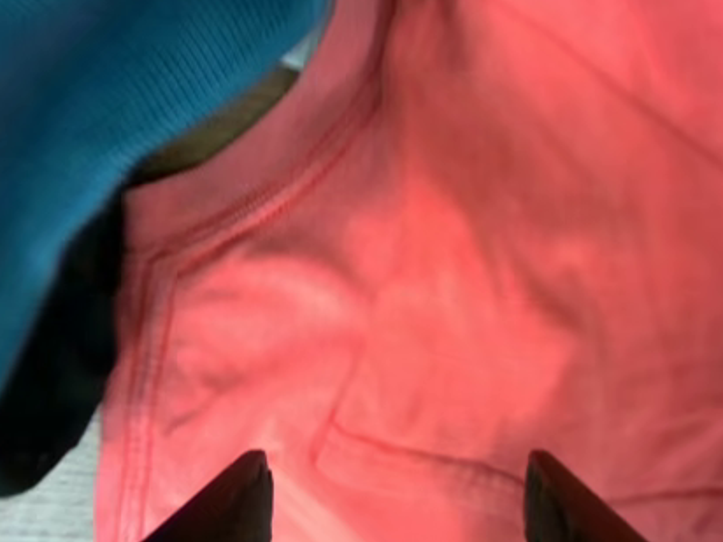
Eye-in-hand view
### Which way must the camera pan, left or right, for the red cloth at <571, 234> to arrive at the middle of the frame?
right

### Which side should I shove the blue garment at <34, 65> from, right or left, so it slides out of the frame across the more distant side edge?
left

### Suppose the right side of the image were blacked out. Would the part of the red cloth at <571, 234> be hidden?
yes

